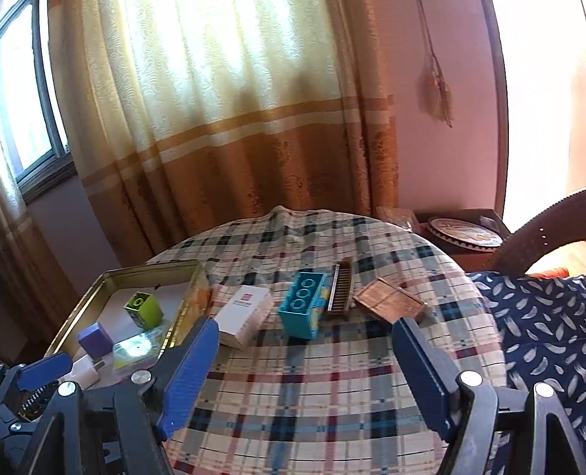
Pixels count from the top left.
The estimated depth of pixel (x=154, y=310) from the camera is 317 mm.
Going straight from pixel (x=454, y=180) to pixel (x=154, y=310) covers 958 mm.
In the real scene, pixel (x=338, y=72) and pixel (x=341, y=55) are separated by 44 mm, point to point.
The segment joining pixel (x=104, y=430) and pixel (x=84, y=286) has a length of 1447 mm.
